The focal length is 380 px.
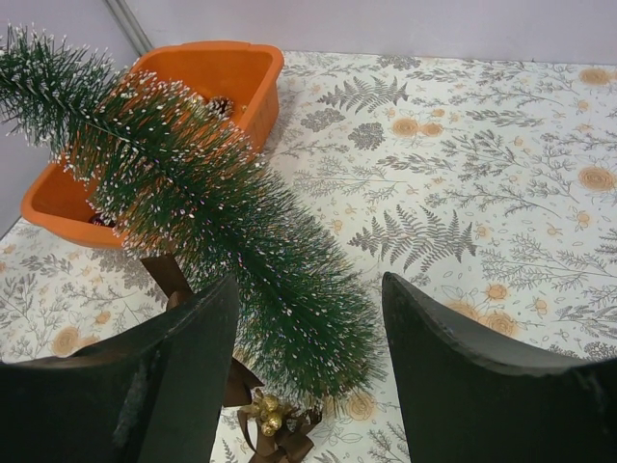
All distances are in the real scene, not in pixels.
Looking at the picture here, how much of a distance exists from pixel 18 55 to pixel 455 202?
461 millimetres

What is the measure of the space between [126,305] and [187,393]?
0.483 meters

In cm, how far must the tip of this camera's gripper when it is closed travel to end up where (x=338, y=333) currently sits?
13.8

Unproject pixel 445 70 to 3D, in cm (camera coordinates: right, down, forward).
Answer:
(22.8, -28.1, 63.9)

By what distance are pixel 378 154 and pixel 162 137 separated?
0.426 meters

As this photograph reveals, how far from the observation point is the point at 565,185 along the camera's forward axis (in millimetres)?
476

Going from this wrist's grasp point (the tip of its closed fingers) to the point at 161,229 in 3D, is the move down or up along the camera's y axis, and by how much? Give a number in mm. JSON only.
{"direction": "up", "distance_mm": 23}

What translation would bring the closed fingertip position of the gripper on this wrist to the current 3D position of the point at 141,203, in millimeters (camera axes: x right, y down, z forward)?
(-85, -36, 41)

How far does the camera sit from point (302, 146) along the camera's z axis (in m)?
0.610

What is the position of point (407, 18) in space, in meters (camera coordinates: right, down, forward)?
(0.159, -0.364, 0.628)

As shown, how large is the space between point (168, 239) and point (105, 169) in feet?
0.149

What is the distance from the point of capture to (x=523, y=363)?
61 millimetres

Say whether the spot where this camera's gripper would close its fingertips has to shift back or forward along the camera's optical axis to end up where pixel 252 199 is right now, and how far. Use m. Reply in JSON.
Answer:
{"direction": "forward", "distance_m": 0.063}

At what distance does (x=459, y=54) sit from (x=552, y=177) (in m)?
0.290

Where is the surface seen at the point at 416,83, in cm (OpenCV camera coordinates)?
(17.7, -25.8, 63.6)

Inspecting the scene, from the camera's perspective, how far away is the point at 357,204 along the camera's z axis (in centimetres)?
52.6

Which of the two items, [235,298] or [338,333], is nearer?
[235,298]

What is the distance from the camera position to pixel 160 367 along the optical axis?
0.244 feet

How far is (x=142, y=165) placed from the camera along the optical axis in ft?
0.604

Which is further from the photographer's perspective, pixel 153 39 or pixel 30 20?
pixel 153 39

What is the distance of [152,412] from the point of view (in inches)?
2.79

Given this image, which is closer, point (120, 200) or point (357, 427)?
point (120, 200)

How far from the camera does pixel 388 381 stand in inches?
15.61

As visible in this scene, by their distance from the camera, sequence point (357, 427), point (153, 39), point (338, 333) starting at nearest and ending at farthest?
point (338, 333) → point (357, 427) → point (153, 39)

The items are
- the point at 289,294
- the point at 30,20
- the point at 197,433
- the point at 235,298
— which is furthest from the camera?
the point at 30,20

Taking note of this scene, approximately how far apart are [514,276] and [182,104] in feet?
1.302

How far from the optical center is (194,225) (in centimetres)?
20.3
